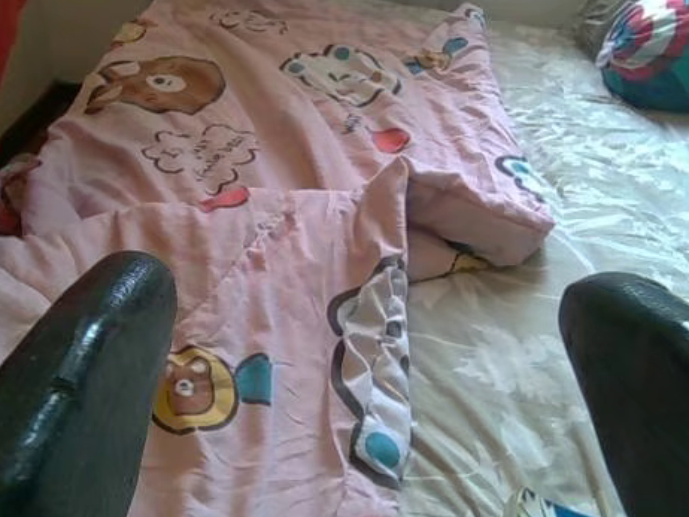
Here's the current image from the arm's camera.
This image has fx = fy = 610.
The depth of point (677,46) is 107 centimeters.
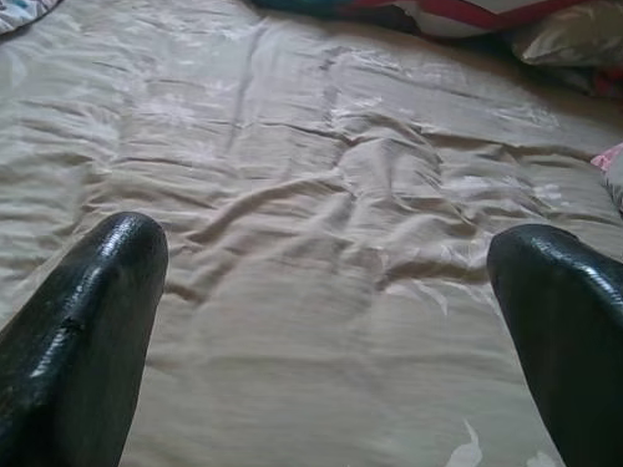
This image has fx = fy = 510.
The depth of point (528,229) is 9 centimeters.
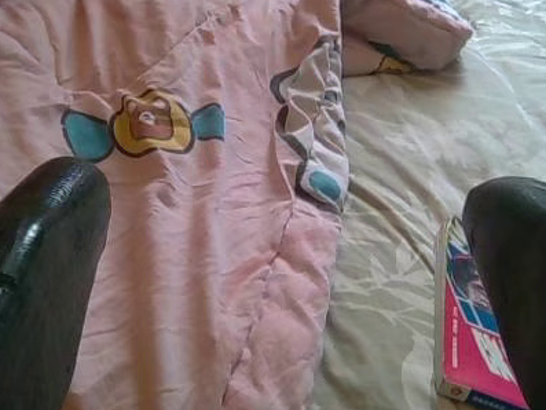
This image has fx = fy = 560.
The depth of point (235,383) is 31 centimeters.
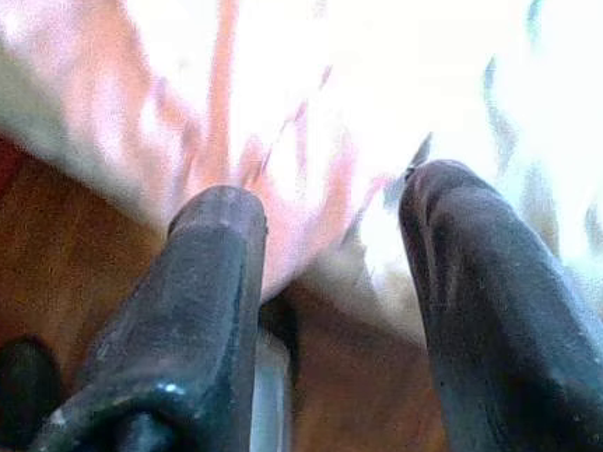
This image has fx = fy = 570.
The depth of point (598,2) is 23 centimeters.
